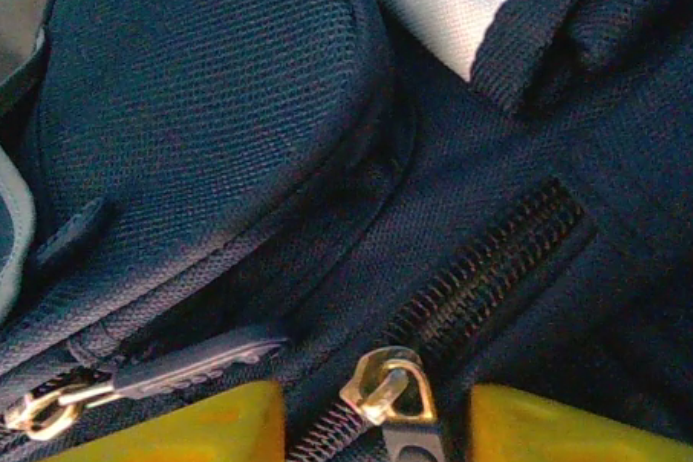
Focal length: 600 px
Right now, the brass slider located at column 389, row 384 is 1.4 centimetres from the gripper tips.
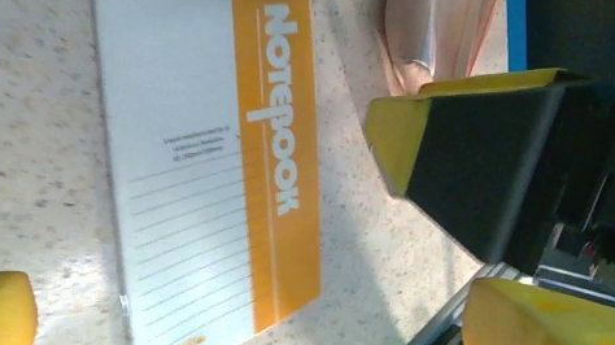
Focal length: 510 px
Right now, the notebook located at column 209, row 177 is 17.1 centimetres from the gripper tips.
